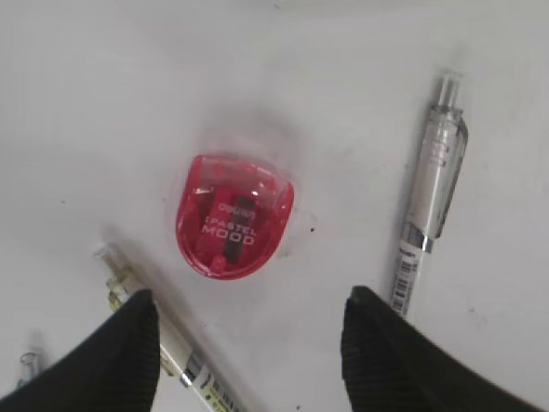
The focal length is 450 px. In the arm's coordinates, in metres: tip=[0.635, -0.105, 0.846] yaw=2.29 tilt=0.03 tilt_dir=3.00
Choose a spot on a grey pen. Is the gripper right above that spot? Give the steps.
Grey pen: at (447, 134)
Going straight down, the gripper lands at: (244, 240)
Offset right in the picture ≈ 0.068 m
Offset up in the picture ≈ 0.032 m
Picture right, in the arm's axes = (cos(yaw), sin(yaw)) = (cos(2.29), sin(2.29)) = (-0.659, 0.752)
Picture up, in the arm's axes = (-sin(yaw), cos(yaw)) = (-0.752, -0.659)
Move = offset right × picture right + offset up × picture up = 0.068 × (-0.659, 0.752) + 0.032 × (-0.752, -0.659) = (-0.069, 0.030) m
New position = tip + move = (0.635, -0.105) + (-0.069, 0.030) = (0.566, -0.075) m
Distance to move = √((-0.069)² + 0.030²) = 0.075 m
Lined up (within 0.02 m)? 0.075 ≥ 0.02, so no
